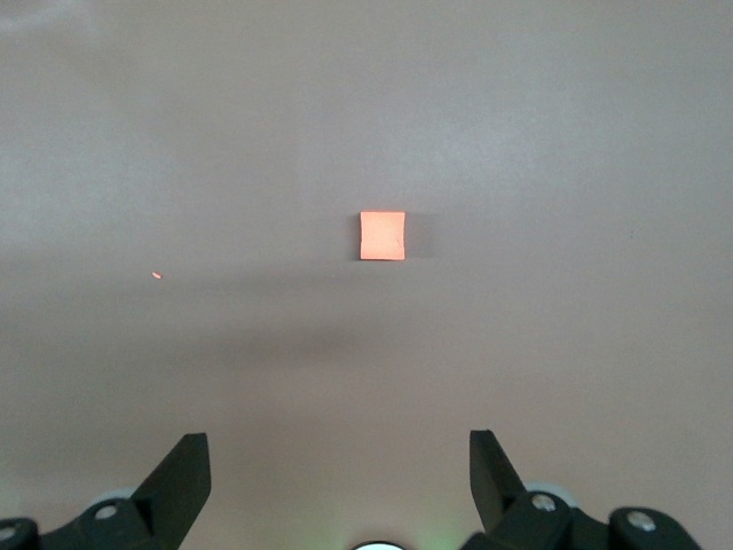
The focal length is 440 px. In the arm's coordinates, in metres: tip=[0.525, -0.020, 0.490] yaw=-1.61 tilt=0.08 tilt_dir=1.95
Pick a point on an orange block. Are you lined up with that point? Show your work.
Orange block: at (383, 234)
Spot straight below the gripper: (384, 266)
Gap right in the picture ≈ 0.000 m
Gap up in the picture ≈ 0.049 m
Picture right, in the arm's axes = (cos(yaw), sin(yaw)) = (cos(-1.61), sin(-1.61)) = (-0.039, -0.999)
Picture up, in the arm's axes = (-sin(yaw), cos(yaw)) = (0.999, -0.039)
Move = gap right × picture right + gap up × picture up = 0.000 × (-0.039, -0.999) + 0.049 × (0.999, -0.039) = (0.049, -0.002) m
Target = tip + move = (0.525, -0.020) + (0.049, -0.002) = (0.574, -0.022) m
Length of the move = √(0.049² + (-0.002)²) = 0.049 m
Lined up (within 0.02 m)? 0.049 ≥ 0.02, so no
